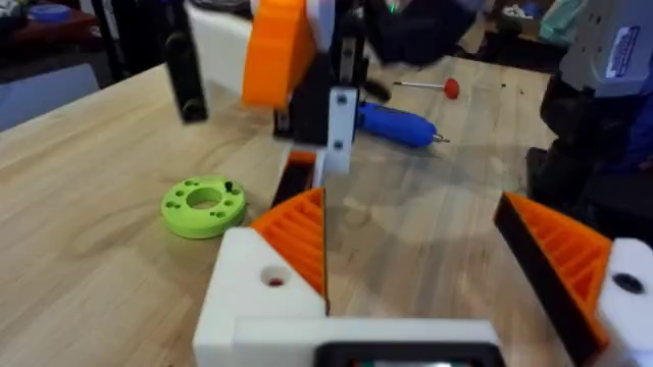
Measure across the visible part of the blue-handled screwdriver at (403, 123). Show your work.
Physical size ≈ 4.5 cm
Edge pixels: (397, 143), (407, 112)
Size in the image = √((407 − 397)² + (143 − 112)²) = 33 px
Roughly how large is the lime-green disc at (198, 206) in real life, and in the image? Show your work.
Physical size ≈ 8.8 cm
Edge pixels: (160, 206), (245, 206)
Size in the image = 245 − 160 = 85 px
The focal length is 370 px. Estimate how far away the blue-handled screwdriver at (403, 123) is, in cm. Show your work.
Depth = focal length × physical size ÷ size in the image = 370 × 4.5 ÷ 33 = 50.5 cm
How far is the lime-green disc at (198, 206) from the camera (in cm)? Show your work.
Depth = focal length × physical size ÷ size in the image = 370 × 8.8 ÷ 85 = 38.3 cm
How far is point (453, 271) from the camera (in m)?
0.371
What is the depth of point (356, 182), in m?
0.477
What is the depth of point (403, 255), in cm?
38.4
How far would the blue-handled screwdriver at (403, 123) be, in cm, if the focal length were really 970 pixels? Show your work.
Depth = focal length × physical size ÷ size in the image = 970 × 4.5 ÷ 33 = 132.3 cm
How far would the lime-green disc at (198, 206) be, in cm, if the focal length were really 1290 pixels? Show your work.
Depth = focal length × physical size ÷ size in the image = 1290 × 8.8 ÷ 85 = 133.6 cm
